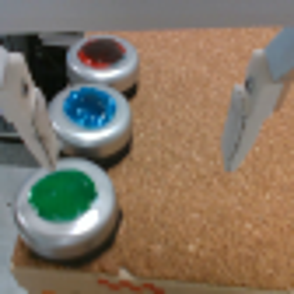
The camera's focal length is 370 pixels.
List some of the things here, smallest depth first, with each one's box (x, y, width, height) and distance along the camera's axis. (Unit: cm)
1. green and silver button: [14, 158, 105, 101], 23.6 cm
2. blue and silver button: [49, 84, 84, 74], 28.6 cm
3. red and silver button: [66, 35, 74, 56], 33.8 cm

